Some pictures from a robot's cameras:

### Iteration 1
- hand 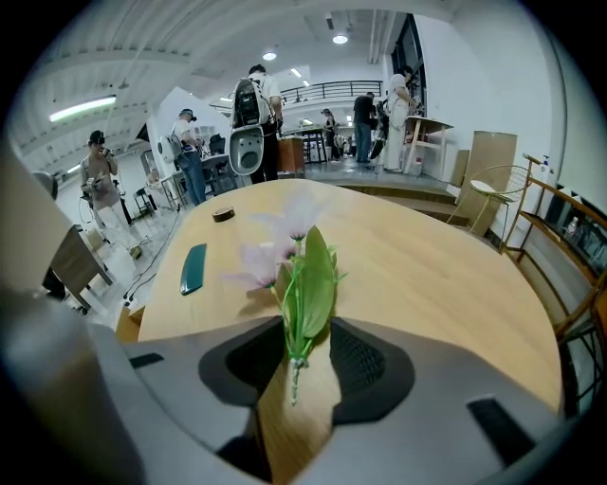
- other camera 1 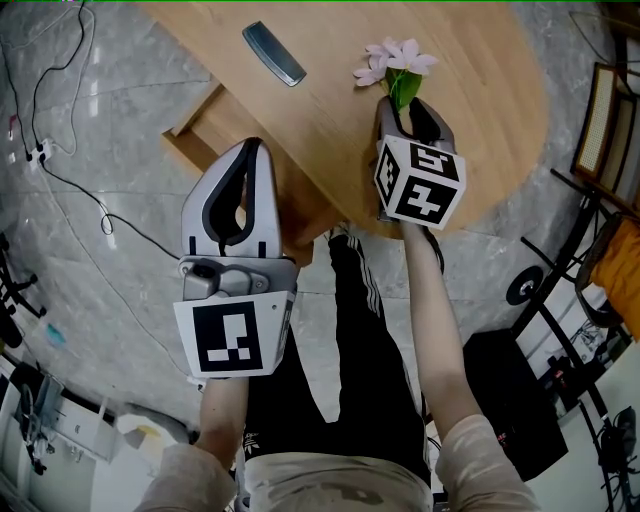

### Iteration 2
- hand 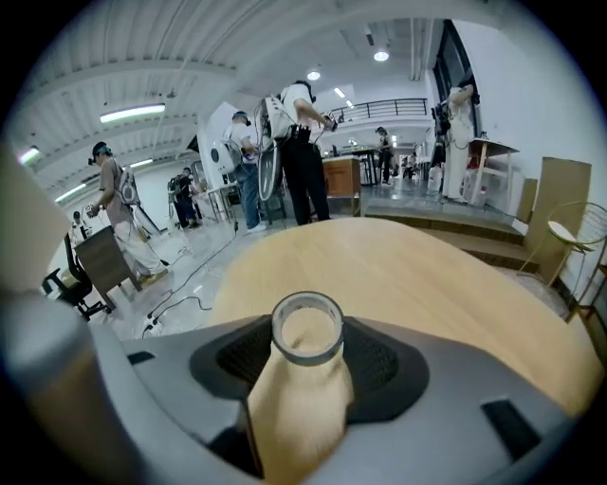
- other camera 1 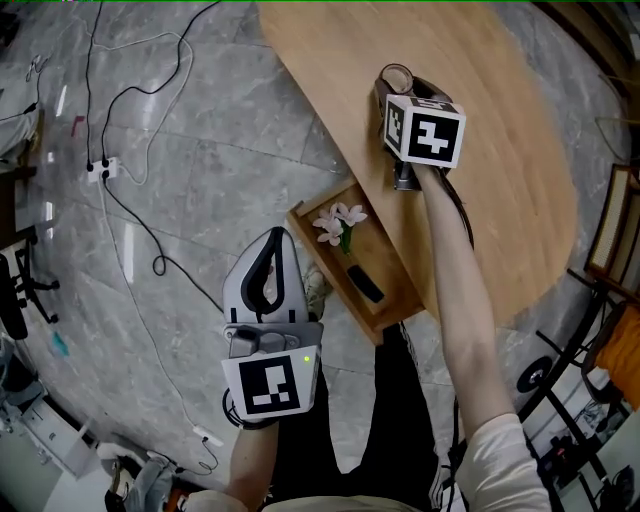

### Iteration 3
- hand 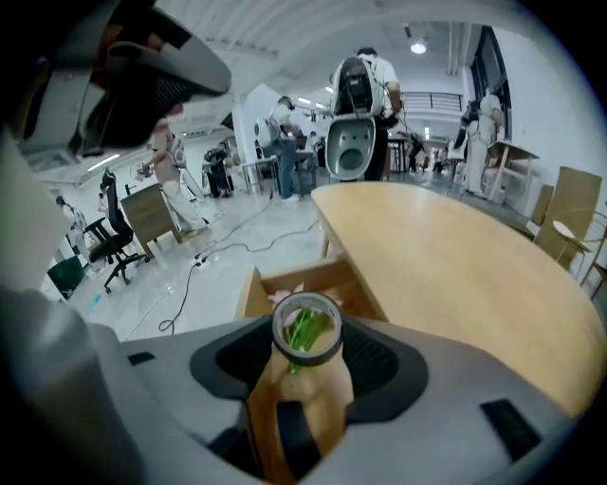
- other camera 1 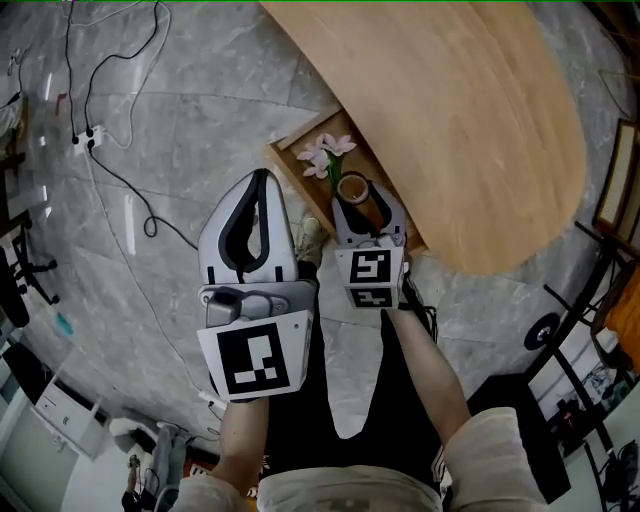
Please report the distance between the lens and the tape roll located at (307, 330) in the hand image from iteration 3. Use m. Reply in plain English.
Roughly 0.18 meters from the viewpoint.
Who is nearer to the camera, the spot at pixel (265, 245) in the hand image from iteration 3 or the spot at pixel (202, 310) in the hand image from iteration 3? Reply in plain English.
The spot at pixel (202, 310) in the hand image from iteration 3 is nearer the lens.
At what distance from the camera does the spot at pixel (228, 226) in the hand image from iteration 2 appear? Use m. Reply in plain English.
I'd say 2.51 meters.
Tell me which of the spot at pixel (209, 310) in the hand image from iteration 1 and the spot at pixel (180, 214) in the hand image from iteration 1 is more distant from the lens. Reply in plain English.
My answer is the spot at pixel (180, 214) in the hand image from iteration 1.
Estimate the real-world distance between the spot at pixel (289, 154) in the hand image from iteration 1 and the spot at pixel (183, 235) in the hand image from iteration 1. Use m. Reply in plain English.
Around 1.50 meters, point to point.
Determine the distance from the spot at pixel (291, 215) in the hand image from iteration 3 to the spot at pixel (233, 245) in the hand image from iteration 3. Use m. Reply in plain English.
My estimate is 0.76 meters.
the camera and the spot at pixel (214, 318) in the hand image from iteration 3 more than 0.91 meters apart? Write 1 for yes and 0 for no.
0
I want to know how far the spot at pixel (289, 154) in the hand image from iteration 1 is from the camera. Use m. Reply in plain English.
That's 1.41 meters.
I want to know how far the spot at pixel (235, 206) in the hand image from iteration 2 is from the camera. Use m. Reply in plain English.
Its depth is about 3.07 meters.
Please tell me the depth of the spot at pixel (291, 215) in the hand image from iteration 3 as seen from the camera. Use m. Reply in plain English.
Somewhere near 1.67 meters.
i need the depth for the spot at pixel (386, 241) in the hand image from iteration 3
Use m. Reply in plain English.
Depth: 0.20 meters.
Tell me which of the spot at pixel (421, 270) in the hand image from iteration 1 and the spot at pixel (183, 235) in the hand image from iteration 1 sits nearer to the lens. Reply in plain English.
The spot at pixel (421, 270) in the hand image from iteration 1, by the look of it.
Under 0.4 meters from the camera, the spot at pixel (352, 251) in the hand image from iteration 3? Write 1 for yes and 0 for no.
1
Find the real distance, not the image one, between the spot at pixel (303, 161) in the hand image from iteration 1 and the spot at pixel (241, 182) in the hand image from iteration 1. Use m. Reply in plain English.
roughly 1.25 meters
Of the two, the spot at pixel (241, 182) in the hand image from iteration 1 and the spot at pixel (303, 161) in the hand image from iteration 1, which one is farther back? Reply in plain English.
The spot at pixel (241, 182) in the hand image from iteration 1 is the farther one.
